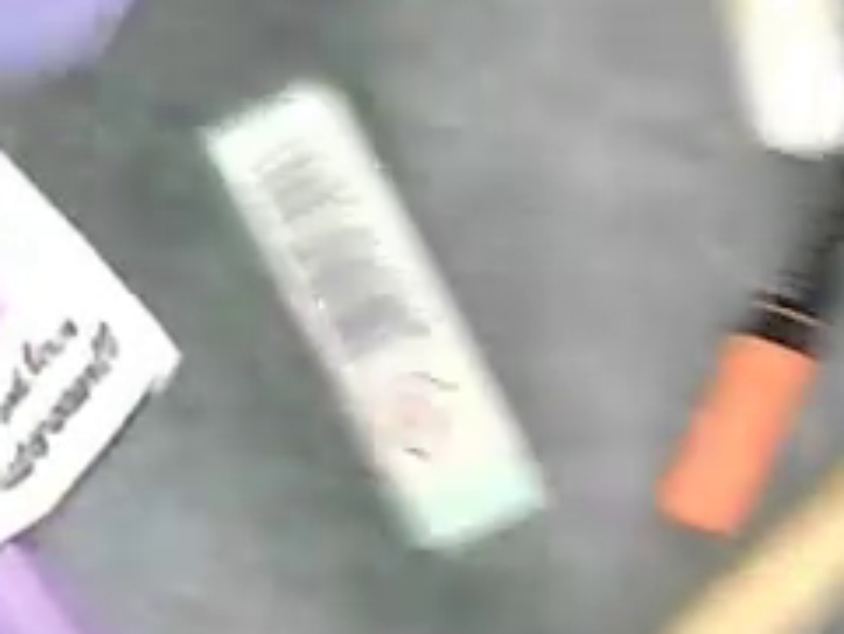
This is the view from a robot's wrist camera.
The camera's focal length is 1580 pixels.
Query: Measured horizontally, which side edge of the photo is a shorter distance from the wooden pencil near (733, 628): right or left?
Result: Right
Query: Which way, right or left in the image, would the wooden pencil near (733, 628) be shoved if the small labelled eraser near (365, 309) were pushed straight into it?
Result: Right
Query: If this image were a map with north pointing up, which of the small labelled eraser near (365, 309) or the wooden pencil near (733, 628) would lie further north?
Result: The small labelled eraser
